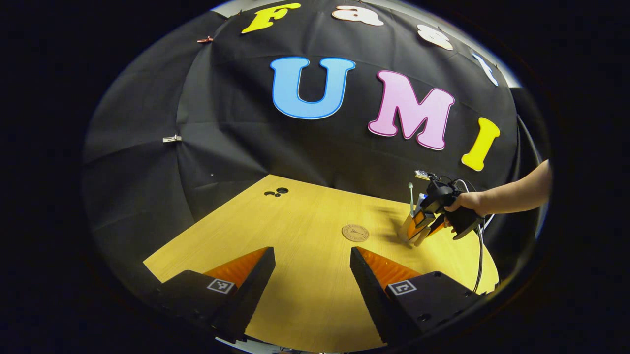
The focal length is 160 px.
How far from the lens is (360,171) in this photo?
25.81 inches

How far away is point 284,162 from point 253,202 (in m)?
0.27

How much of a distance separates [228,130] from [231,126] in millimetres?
25

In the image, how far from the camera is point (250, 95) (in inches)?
21.05

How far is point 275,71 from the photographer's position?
1.542 ft

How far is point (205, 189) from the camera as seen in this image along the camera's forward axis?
613mm

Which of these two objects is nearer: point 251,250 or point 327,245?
point 251,250

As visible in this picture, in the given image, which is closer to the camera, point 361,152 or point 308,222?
point 308,222

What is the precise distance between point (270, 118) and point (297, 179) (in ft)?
1.13

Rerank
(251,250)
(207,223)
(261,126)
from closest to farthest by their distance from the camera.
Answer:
(251,250)
(207,223)
(261,126)

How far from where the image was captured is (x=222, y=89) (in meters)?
0.51

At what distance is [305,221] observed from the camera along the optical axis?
1.524 feet

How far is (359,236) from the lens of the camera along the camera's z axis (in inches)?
16.57

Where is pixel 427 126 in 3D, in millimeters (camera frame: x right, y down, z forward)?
(446, -247, 473)

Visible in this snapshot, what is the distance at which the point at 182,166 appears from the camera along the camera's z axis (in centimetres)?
51.9

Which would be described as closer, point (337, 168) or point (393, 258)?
point (393, 258)

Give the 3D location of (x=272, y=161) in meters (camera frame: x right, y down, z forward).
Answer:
(-0.193, -0.101, 0.702)

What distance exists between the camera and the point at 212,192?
0.64 m

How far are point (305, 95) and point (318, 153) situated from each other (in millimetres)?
276

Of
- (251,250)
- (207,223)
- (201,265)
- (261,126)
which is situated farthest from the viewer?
(261,126)

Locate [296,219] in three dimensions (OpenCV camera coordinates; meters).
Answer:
(-0.058, 0.135, 0.468)

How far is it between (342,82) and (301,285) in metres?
0.69

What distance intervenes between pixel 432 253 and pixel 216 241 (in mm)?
621
